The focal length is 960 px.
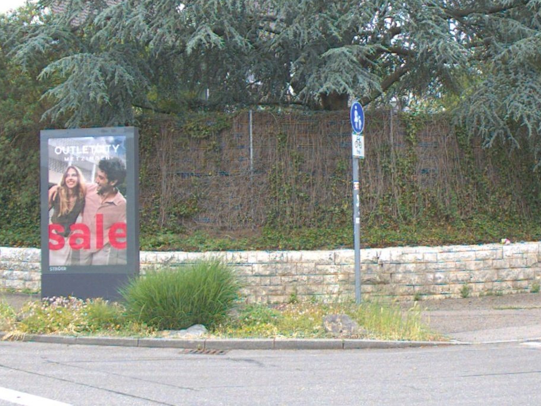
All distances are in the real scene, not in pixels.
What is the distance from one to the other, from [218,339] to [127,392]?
10.4ft

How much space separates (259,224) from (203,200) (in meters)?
1.10

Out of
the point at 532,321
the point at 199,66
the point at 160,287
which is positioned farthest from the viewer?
the point at 199,66

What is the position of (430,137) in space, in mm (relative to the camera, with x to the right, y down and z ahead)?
(2905, -1125, 17309)

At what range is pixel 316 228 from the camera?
16910mm

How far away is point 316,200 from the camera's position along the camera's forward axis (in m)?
17.1

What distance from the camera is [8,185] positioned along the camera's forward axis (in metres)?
18.5

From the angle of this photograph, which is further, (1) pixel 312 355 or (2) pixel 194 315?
(2) pixel 194 315

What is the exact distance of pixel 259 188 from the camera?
56.1 ft

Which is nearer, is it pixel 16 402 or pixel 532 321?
pixel 16 402

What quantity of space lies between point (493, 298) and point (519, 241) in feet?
4.25

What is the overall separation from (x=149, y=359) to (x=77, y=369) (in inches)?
35.6

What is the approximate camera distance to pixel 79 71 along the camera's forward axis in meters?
15.5

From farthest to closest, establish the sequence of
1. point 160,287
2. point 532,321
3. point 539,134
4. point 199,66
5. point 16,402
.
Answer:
point 199,66 → point 539,134 → point 532,321 → point 160,287 → point 16,402

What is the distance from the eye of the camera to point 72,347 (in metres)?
11.0

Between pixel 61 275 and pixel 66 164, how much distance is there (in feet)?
4.84

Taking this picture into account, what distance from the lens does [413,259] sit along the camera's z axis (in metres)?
16.0

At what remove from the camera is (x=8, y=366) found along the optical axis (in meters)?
9.44

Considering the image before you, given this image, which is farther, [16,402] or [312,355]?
[312,355]

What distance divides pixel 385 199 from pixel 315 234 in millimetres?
1530

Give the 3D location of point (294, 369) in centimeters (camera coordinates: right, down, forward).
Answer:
(23, 151, 915)

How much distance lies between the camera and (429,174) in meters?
17.3

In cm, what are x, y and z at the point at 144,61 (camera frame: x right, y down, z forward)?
(-214, -232, 1657)
